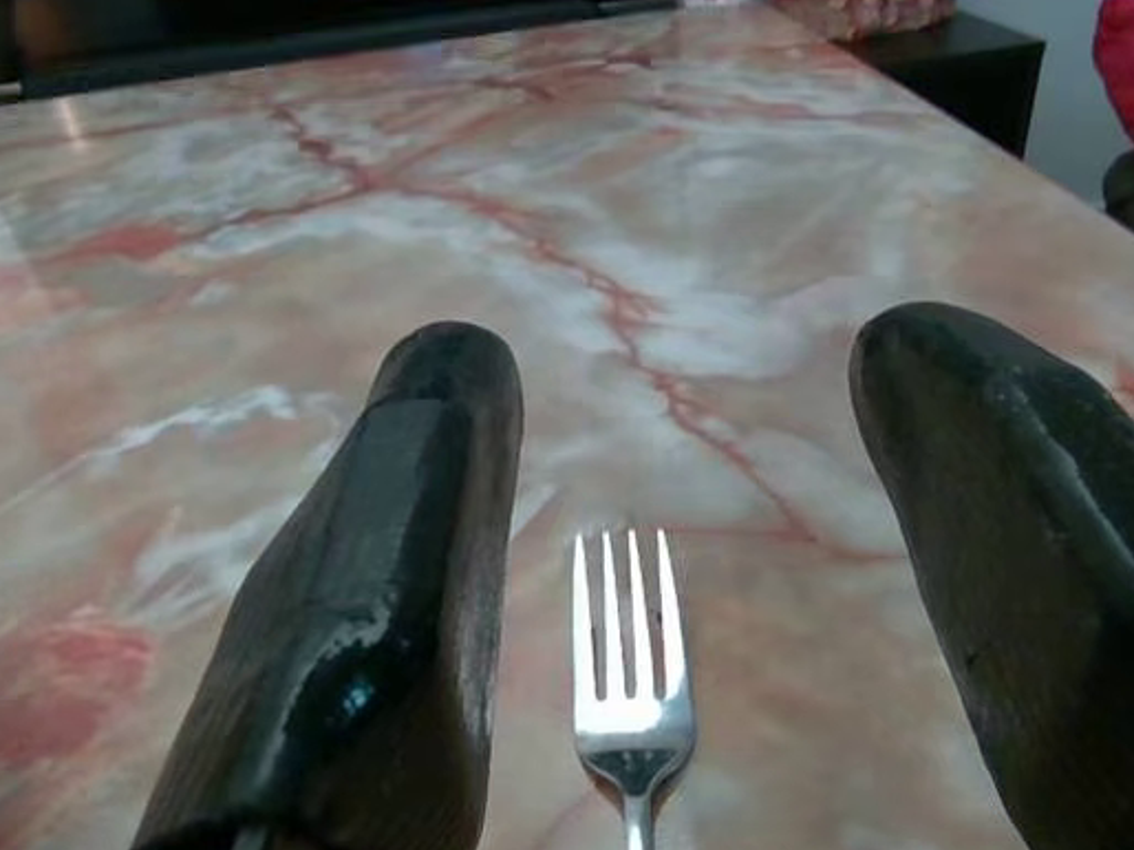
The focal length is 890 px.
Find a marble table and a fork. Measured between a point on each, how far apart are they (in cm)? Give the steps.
Marble table: pixel (318, 294), depth ~ 35.8 cm
Fork: pixel (629, 700), depth ~ 17.6 cm
Gap in the image plane ~ 15.0 cm
Depth gap = 35.8 - 17.6 = 18.2 cm
Straight-line distance = sqrt(gap in the image plane**2 + depth gap**2) = sqrt(15.0**2 + 18.2**2) = 23.6 cm
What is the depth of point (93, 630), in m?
0.216
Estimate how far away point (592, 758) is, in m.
0.166
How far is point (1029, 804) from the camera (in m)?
0.071
